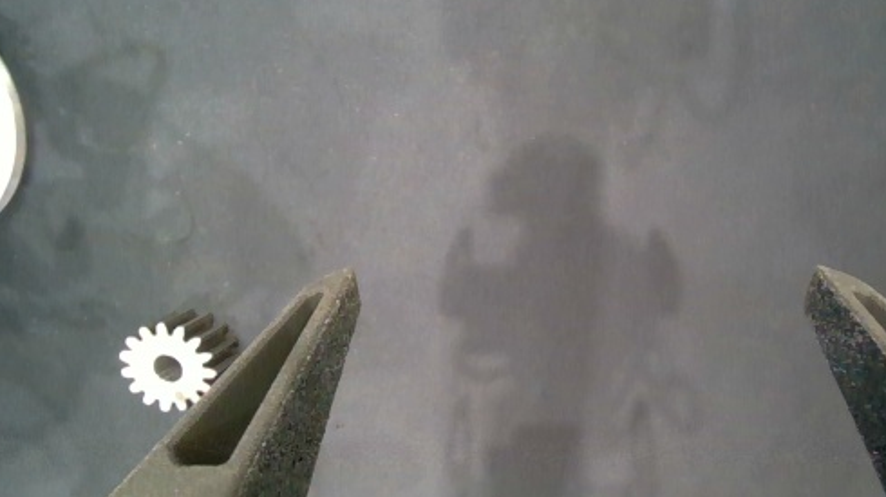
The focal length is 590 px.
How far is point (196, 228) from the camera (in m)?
0.32
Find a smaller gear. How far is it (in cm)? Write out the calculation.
Pixel: (178, 356)
Edge pixels: (137, 393), (213, 318)
Apparent size = √((213 - 137)² + (393 - 318)²) = 107 px
Real size ≈ 5.6 cm
Distance from the camera = focal length · real size / apparent size = 590 · 5.6 / 107 = 30.9 cm
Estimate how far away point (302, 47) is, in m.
0.30
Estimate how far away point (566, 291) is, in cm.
33.3
